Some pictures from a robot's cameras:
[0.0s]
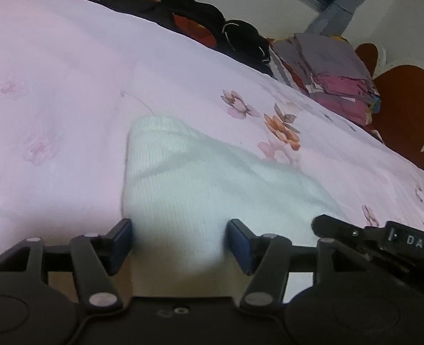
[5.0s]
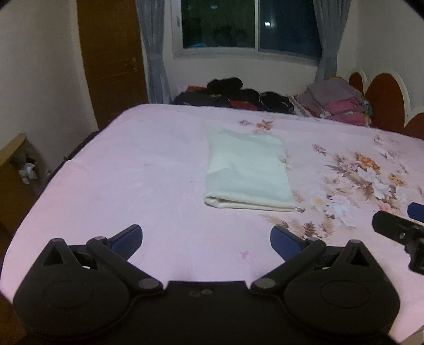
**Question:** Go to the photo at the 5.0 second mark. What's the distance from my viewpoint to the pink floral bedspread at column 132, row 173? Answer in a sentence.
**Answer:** It's roughly 45.4 centimetres from the lens.

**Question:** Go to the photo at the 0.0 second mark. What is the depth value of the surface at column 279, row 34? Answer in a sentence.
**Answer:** It's roughly 170.7 centimetres from the lens.

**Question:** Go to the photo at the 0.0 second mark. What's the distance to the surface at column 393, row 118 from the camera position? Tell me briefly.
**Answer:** Roughly 136.8 centimetres from the viewpoint.

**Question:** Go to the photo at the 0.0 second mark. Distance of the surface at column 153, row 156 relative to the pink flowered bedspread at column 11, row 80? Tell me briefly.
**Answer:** Looks like 14.3 centimetres.

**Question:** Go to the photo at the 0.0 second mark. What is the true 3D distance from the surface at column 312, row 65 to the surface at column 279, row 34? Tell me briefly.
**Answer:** approx 52.7 centimetres

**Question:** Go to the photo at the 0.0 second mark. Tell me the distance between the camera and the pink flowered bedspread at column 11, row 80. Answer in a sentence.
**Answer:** It's about 16.5 centimetres away.

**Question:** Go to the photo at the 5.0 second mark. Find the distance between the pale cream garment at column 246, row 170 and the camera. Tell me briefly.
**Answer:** Close to 47.3 centimetres.

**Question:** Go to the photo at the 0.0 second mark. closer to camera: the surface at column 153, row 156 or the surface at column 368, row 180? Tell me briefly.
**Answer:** The surface at column 153, row 156.

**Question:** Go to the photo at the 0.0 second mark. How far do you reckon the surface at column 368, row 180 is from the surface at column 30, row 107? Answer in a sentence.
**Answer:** It's about 47.4 centimetres.

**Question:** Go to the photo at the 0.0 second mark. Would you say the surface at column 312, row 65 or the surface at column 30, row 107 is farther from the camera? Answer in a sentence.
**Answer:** It's the surface at column 312, row 65.

